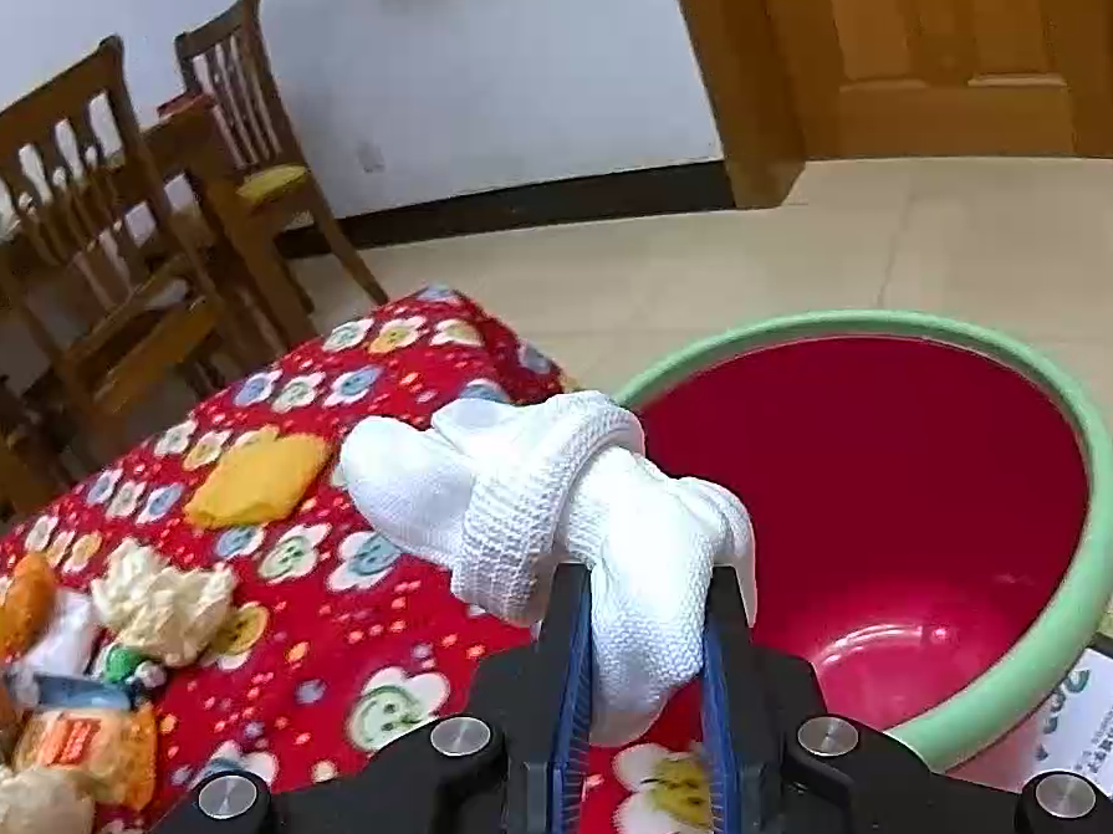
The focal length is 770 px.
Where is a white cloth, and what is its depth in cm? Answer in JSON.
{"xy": [499, 495], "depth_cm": 11.5}
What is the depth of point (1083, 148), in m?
1.471
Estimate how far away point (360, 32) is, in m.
1.813
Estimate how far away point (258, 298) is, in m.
1.491
